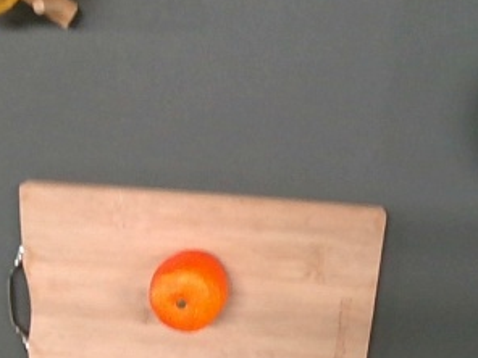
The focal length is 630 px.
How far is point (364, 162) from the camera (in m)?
0.551
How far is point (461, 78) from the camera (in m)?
0.524
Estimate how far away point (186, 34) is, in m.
0.526
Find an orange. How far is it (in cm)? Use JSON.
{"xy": [188, 291], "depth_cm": 52.2}
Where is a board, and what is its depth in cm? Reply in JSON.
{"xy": [272, 344], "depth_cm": 59.6}
